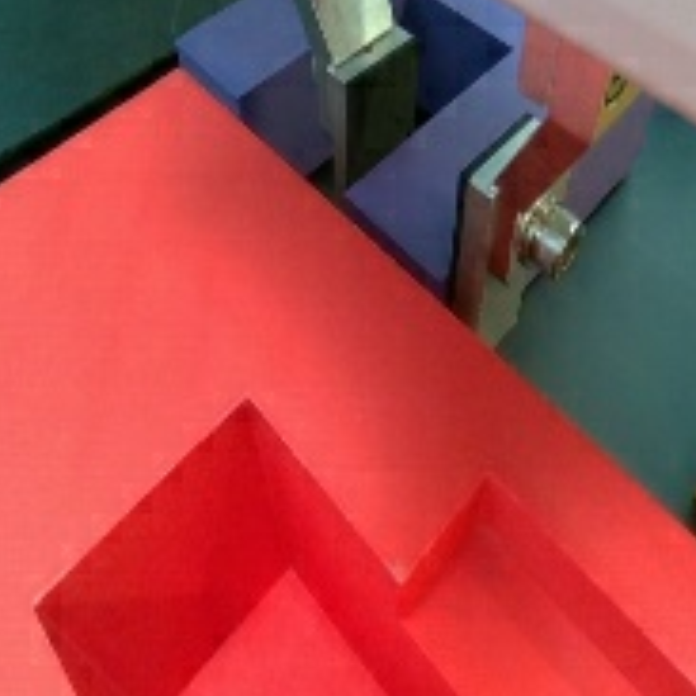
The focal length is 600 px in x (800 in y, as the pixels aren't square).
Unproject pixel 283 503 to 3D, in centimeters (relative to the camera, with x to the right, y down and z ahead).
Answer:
(-1.1, 2.0, 10.1)

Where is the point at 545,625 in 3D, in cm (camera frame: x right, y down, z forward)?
(2.7, 2.9, 7.8)

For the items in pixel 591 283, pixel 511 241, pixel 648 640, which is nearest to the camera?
pixel 648 640

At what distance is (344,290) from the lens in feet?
0.32

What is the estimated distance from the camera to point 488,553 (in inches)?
3.31

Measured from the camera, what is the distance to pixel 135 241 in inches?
4.19

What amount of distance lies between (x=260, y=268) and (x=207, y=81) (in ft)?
0.28

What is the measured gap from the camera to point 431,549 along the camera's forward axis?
0.249 ft

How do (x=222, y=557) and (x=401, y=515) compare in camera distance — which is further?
(x=222, y=557)

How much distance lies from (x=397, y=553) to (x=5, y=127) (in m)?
0.18

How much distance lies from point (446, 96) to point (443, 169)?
61mm

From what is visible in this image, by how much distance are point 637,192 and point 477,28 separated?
0.209ft

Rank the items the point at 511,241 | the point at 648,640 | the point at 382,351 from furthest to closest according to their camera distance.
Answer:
the point at 511,241 → the point at 382,351 → the point at 648,640

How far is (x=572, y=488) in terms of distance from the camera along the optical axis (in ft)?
0.25

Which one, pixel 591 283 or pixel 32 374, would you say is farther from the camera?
pixel 591 283

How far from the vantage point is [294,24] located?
0.576 ft

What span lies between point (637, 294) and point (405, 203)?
0.246 feet

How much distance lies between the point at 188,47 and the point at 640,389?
142mm

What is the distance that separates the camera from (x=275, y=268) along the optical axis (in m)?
0.10

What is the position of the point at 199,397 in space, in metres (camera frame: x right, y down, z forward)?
(-0.022, 0.006, 0.089)

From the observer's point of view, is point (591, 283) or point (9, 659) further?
point (591, 283)

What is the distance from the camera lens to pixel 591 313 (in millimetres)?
162

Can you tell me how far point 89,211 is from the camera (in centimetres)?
11.1
